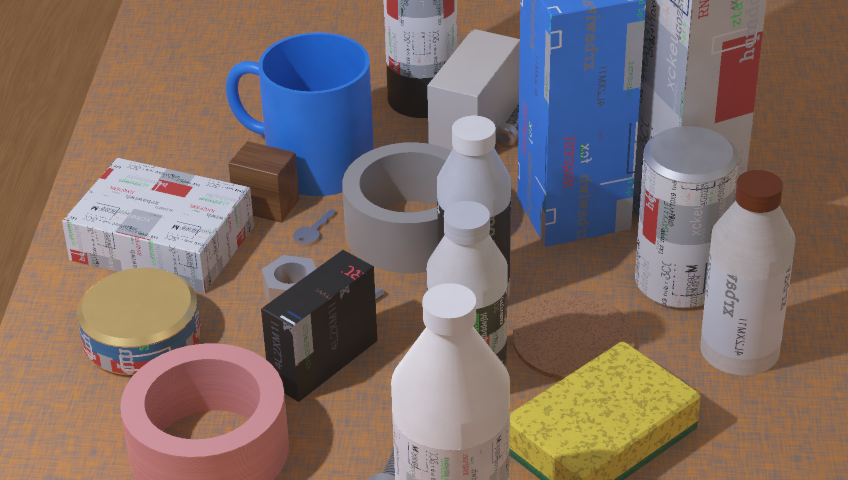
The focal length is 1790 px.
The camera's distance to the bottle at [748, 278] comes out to four feet.
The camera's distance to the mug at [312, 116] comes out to five feet.
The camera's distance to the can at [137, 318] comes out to four feet.
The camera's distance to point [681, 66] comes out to four feet.
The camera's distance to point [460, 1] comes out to five feet.
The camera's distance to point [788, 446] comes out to four feet.
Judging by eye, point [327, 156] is five feet from the camera.
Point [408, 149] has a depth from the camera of five feet.
